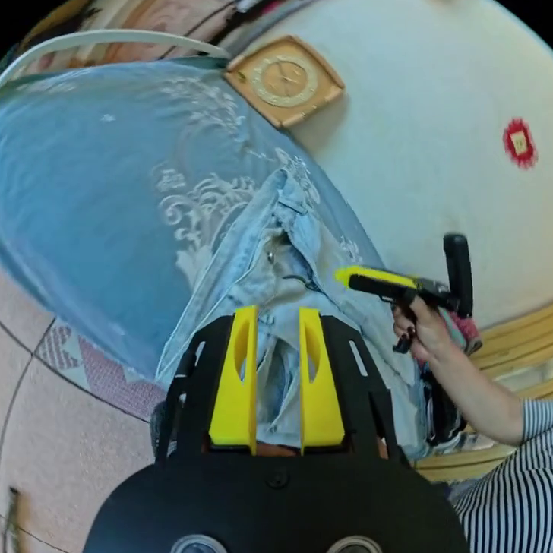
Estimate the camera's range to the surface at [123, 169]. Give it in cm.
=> 28cm.
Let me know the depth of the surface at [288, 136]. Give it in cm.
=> 97cm.
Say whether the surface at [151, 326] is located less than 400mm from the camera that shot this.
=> Yes.
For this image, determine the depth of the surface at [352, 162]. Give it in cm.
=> 108cm.
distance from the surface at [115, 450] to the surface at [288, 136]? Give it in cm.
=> 154cm.
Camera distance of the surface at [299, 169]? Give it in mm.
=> 876mm.
